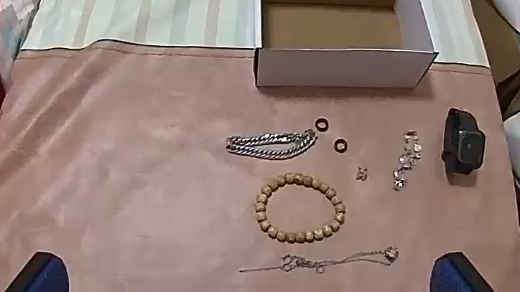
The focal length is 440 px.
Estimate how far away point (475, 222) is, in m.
0.405
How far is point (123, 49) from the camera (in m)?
0.484
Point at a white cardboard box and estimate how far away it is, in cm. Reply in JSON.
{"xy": [333, 23], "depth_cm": 50.4}
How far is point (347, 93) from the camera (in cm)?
46.7
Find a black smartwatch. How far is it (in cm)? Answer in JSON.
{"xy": [465, 143], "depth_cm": 39.2}
